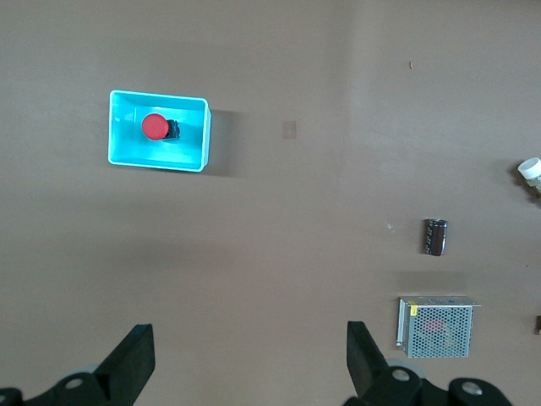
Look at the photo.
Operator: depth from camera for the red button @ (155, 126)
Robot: 47cm
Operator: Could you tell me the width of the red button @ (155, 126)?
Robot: 4cm
